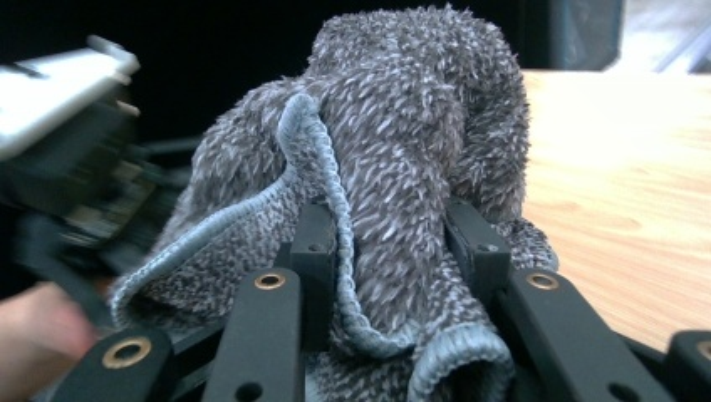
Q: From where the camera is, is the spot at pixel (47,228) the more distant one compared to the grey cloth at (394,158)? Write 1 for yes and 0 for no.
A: 1
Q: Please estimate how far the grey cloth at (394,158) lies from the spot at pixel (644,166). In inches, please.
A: Approximately 12.4 in.
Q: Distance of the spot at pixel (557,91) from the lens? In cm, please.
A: 44.3 cm.
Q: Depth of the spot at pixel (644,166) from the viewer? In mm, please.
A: 299 mm.
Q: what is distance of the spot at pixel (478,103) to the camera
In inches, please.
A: It's roughly 3.9 in from the lens.
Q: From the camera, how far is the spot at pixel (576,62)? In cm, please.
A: Around 159.6 cm.
